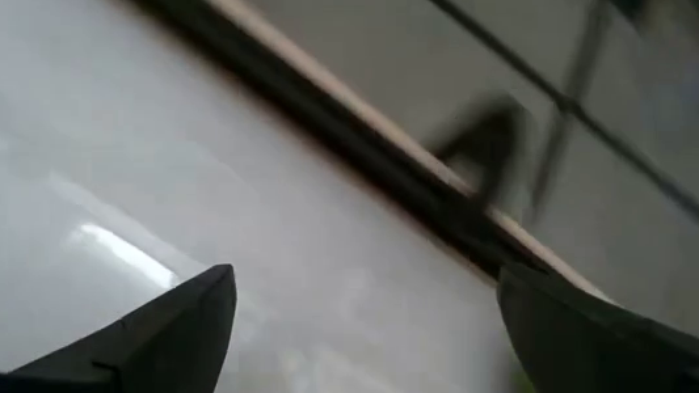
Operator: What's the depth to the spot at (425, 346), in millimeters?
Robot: Depth: 232 millimeters.
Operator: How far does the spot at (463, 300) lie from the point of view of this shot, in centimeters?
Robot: Roughly 25.1 centimeters from the viewpoint.
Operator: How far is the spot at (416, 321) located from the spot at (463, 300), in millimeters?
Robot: The distance is about 34 millimeters.
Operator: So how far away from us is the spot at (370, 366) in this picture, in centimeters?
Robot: 21.8 centimeters.
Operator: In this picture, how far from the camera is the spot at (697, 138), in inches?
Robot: Roughly 79.2 inches.
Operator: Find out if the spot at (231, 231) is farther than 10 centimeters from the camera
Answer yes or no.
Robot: yes
